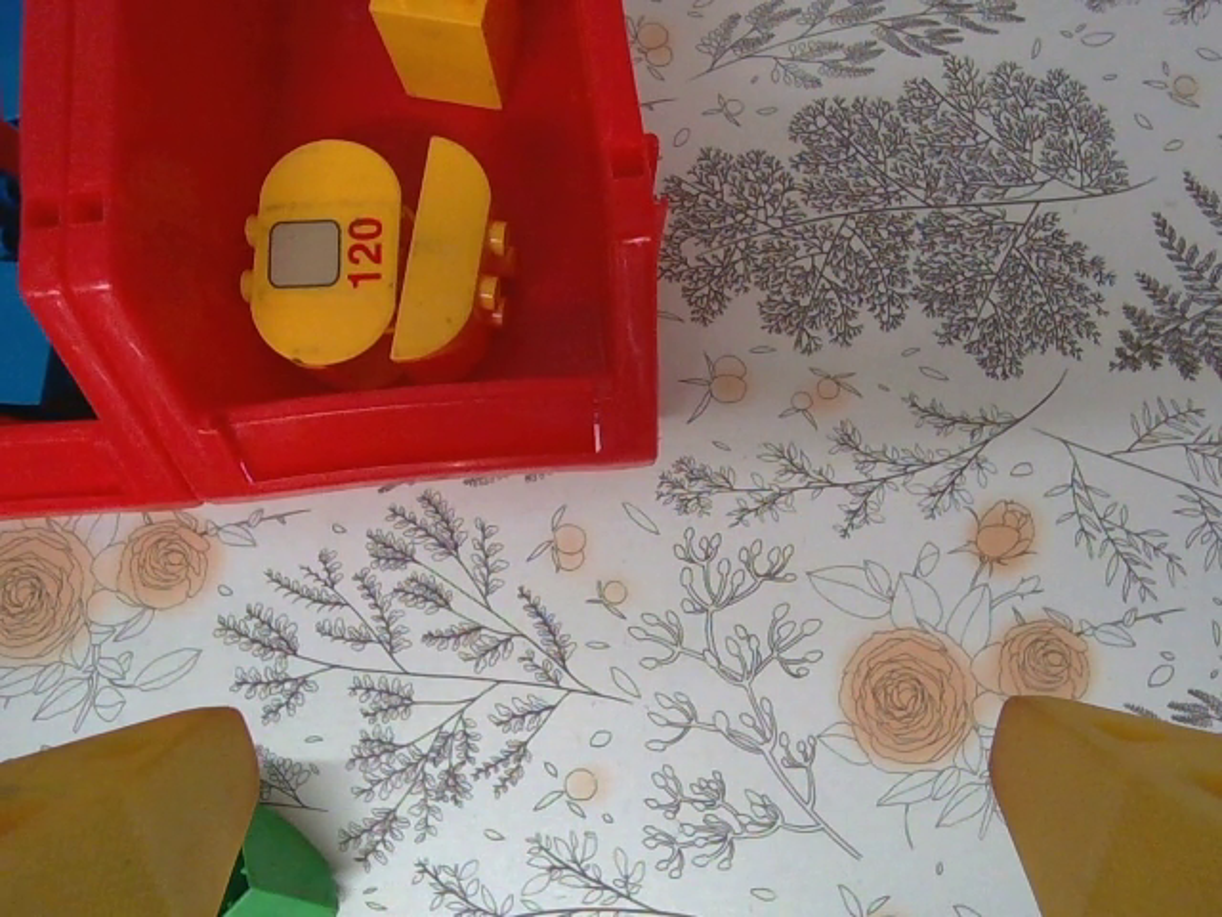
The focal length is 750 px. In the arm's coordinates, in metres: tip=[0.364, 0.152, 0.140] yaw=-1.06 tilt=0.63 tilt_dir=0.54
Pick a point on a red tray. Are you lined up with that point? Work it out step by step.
Red tray: pixel (188, 94)
Spot straight below the gripper: (631, 662)
Error right in the image ≈ -0.108 m
Error up in the image ≈ 0.143 m
Image right, in the arm's axes = (cos(yaw), sin(yaw)) = (cos(-1.06), sin(-1.06)) = (0.489, -0.872)
Image up, in the arm's axes = (-sin(yaw), cos(yaw)) = (0.872, 0.489)
Move = error right × image right + error up × image up = -0.108 × (0.489, -0.872) + 0.143 × (0.872, 0.489) = (0.072, 0.164) m
New position = tip + move = (0.364, 0.152) + (0.072, 0.164) = (0.436, 0.316) m
Distance to move = √(0.072² + 0.164²) = 0.179 m
Lined up (within 0.02 m)? 0.179 ≥ 0.02, so no
